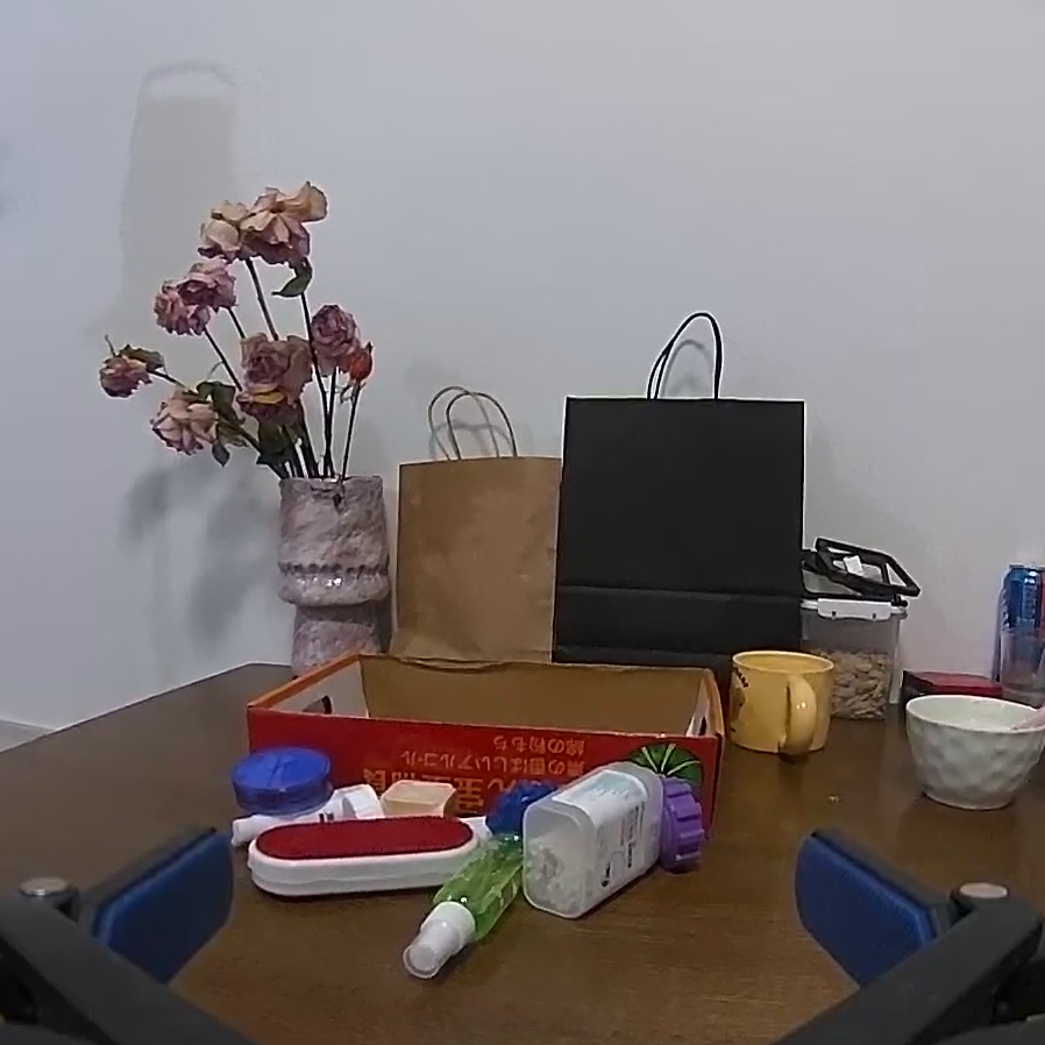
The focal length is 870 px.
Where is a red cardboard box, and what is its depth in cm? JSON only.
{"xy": [525, 703], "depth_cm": 78.2}
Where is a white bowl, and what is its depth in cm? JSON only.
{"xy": [971, 755], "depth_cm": 55.8}
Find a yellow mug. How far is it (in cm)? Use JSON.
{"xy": [777, 692], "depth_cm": 72.4}
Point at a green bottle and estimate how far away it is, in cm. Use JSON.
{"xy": [480, 891], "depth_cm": 42.1}
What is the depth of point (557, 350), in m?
0.976
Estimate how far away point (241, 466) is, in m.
1.112
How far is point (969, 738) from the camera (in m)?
0.556
